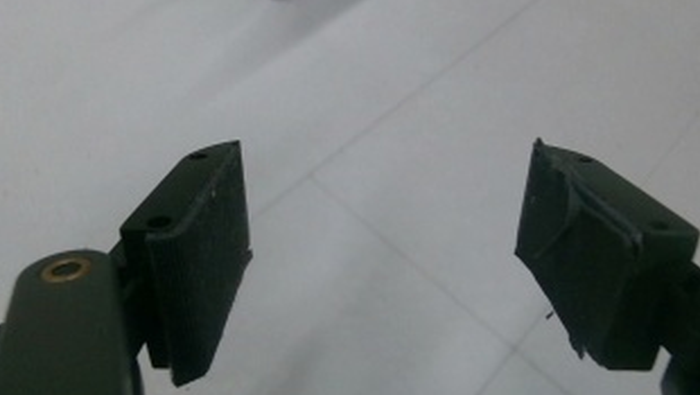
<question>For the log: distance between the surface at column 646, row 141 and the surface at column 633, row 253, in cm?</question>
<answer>14.9 cm.</answer>
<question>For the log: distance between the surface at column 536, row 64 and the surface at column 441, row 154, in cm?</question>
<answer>7.2 cm.</answer>
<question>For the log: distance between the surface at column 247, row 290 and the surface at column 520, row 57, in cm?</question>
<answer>16.1 cm.</answer>
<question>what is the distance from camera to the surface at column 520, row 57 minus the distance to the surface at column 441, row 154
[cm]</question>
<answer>3.4 cm.</answer>
